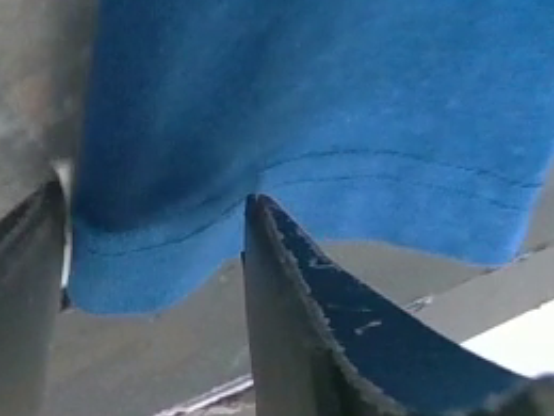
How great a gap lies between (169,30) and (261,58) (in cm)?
2.1

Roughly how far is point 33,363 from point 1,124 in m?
0.036

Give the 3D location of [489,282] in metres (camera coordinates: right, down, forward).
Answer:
(0.064, 0.022, 0.269)

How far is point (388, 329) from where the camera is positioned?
0.295 feet

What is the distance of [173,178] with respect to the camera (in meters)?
0.151

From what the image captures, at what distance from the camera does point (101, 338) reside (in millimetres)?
190

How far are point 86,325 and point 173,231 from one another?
0.124ft

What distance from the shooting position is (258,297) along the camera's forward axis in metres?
0.119

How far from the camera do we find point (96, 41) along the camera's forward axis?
11.9 cm

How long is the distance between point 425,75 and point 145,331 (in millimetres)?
86

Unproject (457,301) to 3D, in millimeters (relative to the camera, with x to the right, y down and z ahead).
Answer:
(55, 28, 269)

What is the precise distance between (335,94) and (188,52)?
0.039 metres

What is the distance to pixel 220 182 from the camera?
159 mm

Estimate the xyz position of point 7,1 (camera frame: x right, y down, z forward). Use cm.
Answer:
(-3.7, -2.8, 10.8)

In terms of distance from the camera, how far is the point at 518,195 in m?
0.194

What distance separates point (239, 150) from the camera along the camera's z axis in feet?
0.511

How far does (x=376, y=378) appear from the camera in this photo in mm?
74
